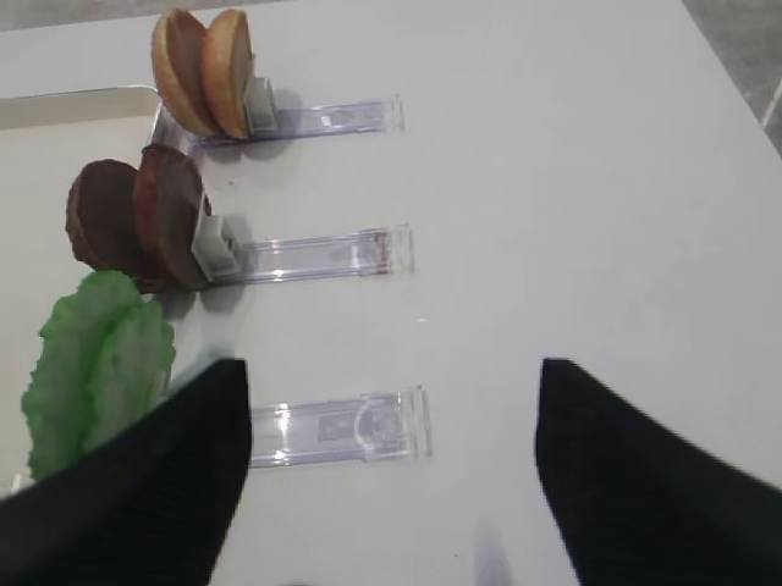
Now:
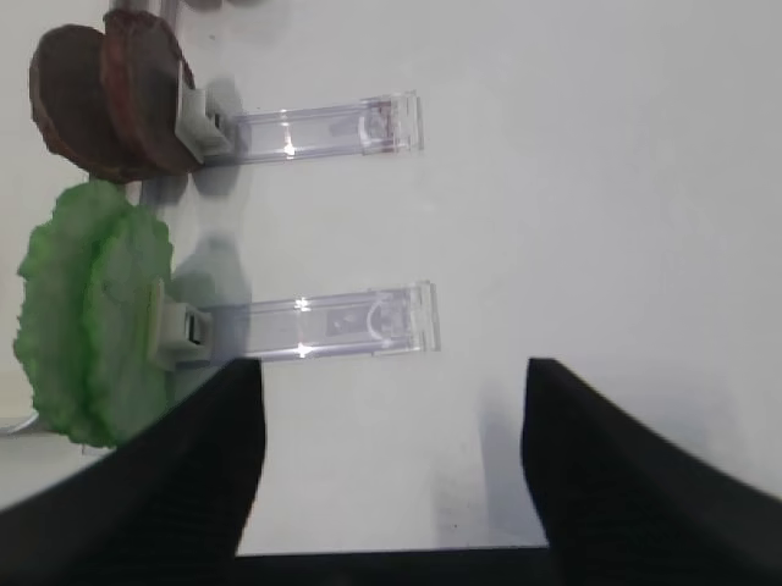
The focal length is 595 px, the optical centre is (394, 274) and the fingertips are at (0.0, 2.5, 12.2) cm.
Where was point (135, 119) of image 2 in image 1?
[158, 230]
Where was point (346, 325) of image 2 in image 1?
[338, 431]
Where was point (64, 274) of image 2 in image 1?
[79, 344]
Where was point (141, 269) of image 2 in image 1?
[146, 359]
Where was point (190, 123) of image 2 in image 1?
[205, 243]
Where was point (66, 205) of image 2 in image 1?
[90, 284]
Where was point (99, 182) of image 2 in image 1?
[120, 273]
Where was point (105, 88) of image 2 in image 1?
[136, 202]
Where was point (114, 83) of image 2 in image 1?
[144, 198]
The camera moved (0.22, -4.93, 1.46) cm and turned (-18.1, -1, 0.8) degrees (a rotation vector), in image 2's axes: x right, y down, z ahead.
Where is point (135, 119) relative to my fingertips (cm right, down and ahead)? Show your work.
In image 1: (158, 230)
Lens distortion: small
Corrected for the turn = (158, 230) rotated by (18.1, 1, -0.8) degrees = (150, 34)
Shift in y = 34 - 119 = -85 px
Pixels from centre = 34 - 274 = -240 px
Depth = (focal length · move down - pixels from centre · move ahead) / shift = (595 · (-4.93) - (-240) · 1.46) / (-85) = (-2933.35 - (-350.4)) / (-85) = -2582.95 / (-85) = 30.4 cm
Right of the camera = (x - centre x) · depth / focal length = (135 - 394) · 30.4 / 595 = -13.2 cm
Down from the camera = (y - centre y) · depth / focal length = (119 - 274) · 30.4 / 595 = -7.9 cm
Offset = (right, down, depth) - fingertips = (-13.2, -7.9, 30.4) - (0.0, 2.5, 12.2) = (-13.2, -10.4, 18.2) cm
If I closed now, would that point be between the fingertips? no
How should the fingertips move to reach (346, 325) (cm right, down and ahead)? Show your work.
In image 1: (338, 431)
Lens distortion: small
Corrected for the turn = (338, 431) rotated by (18.1, 1, -0.8) degrees = (351, 240)
Shift in y = 240 - 325 = -85 px
Pixels from centre = 240 - 274 = -34 px
Depth = (focal length · move down - pixels from centre · move ahead) / shift = (595 · (-4.93) - (-34) · 1.46) / (-85) = (-2933.35 - (-49.64)) / (-85) = -2883.71 / (-85) = 33.9 cm
Right of the camera = (x - centre x) · depth / focal length = (346 - 394) · 33.9 / 595 = -2.7 cm
Down from the camera = (y - centre y) · depth / focal length = (325 - 274) · 33.9 / 595 = 2.9 cm
Offset = (right, down, depth) - fingertips = (-2.7, 2.9, 33.9) - (0.0, 2.5, 12.2) = (-2.7, 0.4, 21.7) cm
If I closed now, would that point be between the fingertips? no
